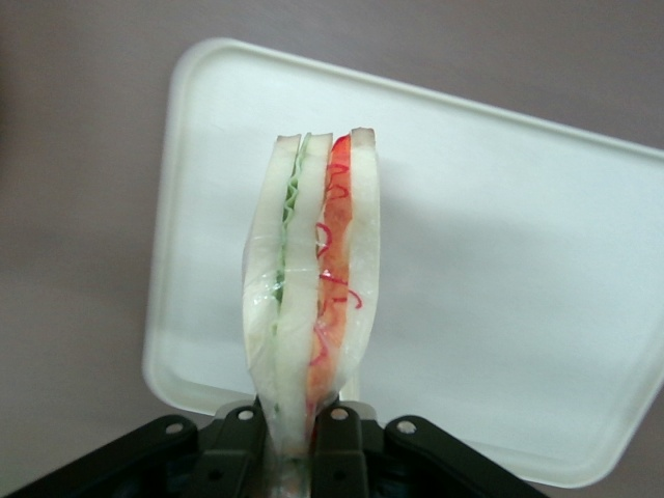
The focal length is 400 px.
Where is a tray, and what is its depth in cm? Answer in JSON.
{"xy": [498, 291], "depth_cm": 29.2}
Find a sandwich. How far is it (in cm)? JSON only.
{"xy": [316, 269], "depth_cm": 12.3}
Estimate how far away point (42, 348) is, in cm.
31.3
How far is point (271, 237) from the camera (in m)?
0.129
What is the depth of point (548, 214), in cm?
27.4
